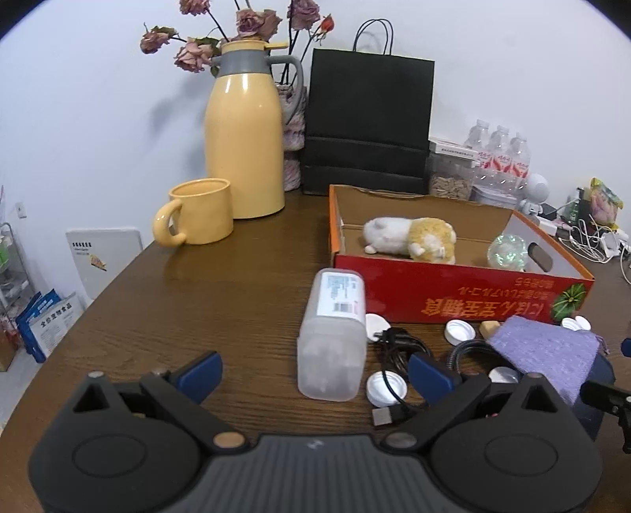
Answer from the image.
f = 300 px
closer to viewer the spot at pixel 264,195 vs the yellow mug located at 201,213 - The yellow mug located at 201,213
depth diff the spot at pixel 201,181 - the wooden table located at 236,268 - 8.1 cm
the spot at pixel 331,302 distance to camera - 19.6 cm
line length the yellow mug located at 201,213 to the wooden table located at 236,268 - 10.4 cm
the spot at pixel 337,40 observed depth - 50.2 cm
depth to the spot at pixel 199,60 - 37.1 cm
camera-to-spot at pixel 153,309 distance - 27.7 cm
